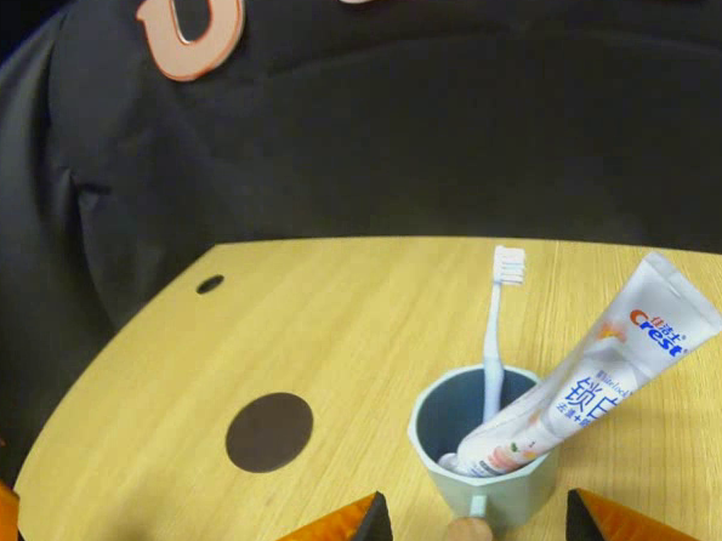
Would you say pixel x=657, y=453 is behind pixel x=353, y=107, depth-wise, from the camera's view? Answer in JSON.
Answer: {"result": false}
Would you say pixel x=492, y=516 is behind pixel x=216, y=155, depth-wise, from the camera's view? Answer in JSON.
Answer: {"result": false}
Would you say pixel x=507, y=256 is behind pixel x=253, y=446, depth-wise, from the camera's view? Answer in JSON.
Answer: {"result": false}
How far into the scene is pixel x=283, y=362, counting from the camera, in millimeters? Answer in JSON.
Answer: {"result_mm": 371}
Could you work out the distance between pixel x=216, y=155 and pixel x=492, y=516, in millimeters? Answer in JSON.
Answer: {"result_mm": 614}
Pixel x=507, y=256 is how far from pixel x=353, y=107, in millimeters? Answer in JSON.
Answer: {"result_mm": 350}
